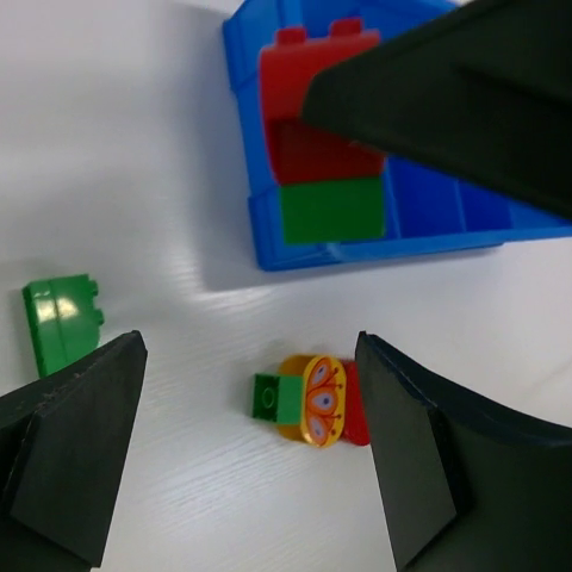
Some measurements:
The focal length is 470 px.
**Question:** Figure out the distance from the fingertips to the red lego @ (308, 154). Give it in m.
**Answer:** It's 0.061 m.

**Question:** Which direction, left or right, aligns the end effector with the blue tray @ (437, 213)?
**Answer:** Right, that's it.

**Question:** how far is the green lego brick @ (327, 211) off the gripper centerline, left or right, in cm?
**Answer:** Should be 2.4 cm right.

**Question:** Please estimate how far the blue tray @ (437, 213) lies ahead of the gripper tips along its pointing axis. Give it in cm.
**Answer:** 22.1 cm in the pointing direction.

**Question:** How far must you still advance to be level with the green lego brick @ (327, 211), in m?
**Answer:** Still 0.026 m.

